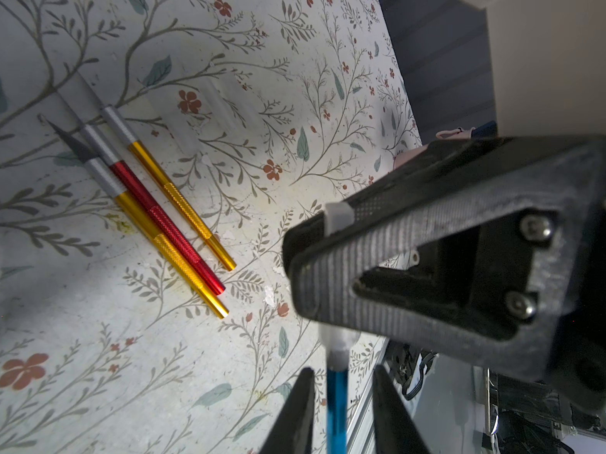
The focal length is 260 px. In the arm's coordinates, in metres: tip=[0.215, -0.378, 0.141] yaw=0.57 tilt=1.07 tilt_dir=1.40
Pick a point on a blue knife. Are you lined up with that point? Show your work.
Blue knife: at (337, 401)
Where the gripper would land if it went straight down: (199, 343)
Offset right in the picture ≈ -0.012 m (measured parallel to the ground, though from here the point appears right of the landing spot)
Offset up in the picture ≈ -0.003 m
Picture right, in the arm's axes = (cos(yaw), sin(yaw)) = (cos(0.57), sin(0.57)) = (0.842, 0.540)
Picture up, in the arm's axes = (-sin(yaw), cos(yaw)) = (-0.540, 0.842)
Move = offset right × picture right + offset up × picture up = -0.012 × (0.842, 0.540) + (-0.003) × (-0.540, 0.842) = (-0.008, -0.009) m
Goal = tip + move = (0.215, -0.378) + (-0.008, -0.009) = (0.207, -0.387) m
Distance to move = √((-0.008)² + (-0.009)²) = 0.012 m
Lined up (within 0.02 m)? 0.012 < 0.02, so yes
